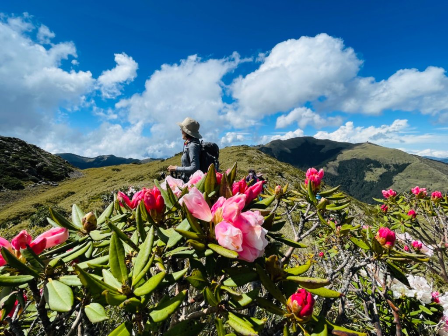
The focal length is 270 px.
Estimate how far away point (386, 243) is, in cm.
164.0
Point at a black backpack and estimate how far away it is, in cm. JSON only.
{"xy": [208, 156], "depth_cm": 367.7}
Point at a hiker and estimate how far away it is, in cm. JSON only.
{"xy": [188, 149], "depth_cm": 345.1}
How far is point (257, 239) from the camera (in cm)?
116.3
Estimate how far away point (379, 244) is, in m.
1.595
